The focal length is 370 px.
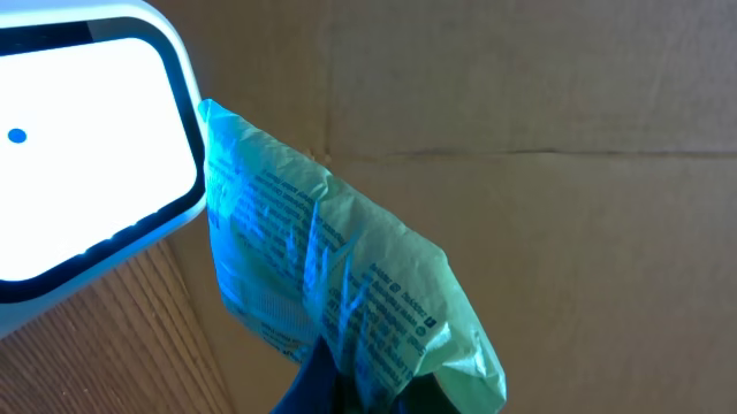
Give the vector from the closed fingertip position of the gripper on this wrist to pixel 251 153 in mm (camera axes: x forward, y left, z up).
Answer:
(2, 29, 48)

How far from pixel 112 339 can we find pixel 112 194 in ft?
0.45

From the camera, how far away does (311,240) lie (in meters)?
0.08

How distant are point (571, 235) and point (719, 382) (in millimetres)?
169

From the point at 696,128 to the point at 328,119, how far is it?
0.19 metres

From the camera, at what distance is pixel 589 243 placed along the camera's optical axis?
0.23 m

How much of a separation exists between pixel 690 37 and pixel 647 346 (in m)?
0.20

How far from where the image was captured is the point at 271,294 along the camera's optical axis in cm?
9.6

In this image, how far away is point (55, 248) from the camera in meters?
0.12

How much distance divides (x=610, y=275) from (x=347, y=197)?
22.6 cm

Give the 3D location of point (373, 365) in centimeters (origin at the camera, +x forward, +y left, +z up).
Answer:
(7.0, -0.2, -3.0)

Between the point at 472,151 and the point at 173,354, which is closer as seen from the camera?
the point at 472,151

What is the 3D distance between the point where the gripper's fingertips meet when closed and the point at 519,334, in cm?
22.0

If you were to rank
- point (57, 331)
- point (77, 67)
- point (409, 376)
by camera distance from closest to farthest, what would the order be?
point (409, 376) < point (77, 67) < point (57, 331)

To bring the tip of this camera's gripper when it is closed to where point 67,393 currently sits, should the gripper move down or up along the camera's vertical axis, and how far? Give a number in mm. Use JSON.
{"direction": "down", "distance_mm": 63}

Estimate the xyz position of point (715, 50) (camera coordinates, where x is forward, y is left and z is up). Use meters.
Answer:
(0.172, -0.163, 0.072)

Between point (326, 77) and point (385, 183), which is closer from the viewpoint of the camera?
point (326, 77)

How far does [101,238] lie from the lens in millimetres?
127

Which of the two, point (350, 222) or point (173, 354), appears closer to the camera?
point (350, 222)

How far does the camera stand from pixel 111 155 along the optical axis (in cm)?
12.6

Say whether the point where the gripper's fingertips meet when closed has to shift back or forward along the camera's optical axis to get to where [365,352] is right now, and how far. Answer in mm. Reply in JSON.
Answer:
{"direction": "back", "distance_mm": 23}

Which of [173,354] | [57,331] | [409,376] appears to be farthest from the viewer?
[173,354]

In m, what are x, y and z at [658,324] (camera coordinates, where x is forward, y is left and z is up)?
(0.251, -0.199, -0.081)

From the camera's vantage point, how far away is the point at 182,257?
278mm

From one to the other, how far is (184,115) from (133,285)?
14.4cm

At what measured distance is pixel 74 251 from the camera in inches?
4.73

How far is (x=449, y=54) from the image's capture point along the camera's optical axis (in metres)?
0.19
